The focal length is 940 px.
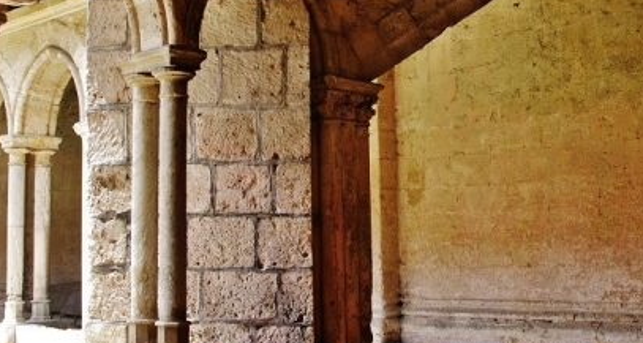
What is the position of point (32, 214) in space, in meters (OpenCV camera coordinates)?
(-2.88, 0.42, 9.61)

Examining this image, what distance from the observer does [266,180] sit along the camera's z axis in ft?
14.8

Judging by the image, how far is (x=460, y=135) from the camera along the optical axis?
24.7 ft

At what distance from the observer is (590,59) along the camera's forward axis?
6779 millimetres

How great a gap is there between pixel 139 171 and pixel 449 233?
156 inches

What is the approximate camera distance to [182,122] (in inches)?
160

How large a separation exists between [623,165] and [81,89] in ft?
13.2

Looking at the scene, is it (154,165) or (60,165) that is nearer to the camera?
(154,165)

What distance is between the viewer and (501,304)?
7184 millimetres

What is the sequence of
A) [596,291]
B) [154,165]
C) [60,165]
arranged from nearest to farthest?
1. [154,165]
2. [596,291]
3. [60,165]

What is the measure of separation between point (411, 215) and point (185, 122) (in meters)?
4.04

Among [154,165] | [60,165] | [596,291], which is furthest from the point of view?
[60,165]

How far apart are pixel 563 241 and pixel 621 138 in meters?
0.87

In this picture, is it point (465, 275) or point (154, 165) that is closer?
point (154, 165)

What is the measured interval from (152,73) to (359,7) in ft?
3.99

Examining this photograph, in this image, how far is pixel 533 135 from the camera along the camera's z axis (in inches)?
278

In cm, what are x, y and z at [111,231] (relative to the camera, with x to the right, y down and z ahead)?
(-97, 27, 443)

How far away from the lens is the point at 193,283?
14.6 feet

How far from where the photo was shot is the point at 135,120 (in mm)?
4158

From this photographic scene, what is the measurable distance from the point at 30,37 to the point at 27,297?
2.19 metres

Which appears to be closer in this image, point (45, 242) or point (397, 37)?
point (397, 37)

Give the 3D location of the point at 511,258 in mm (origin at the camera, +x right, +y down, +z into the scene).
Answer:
(1447, 663, 7172)

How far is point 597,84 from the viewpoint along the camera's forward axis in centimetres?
673
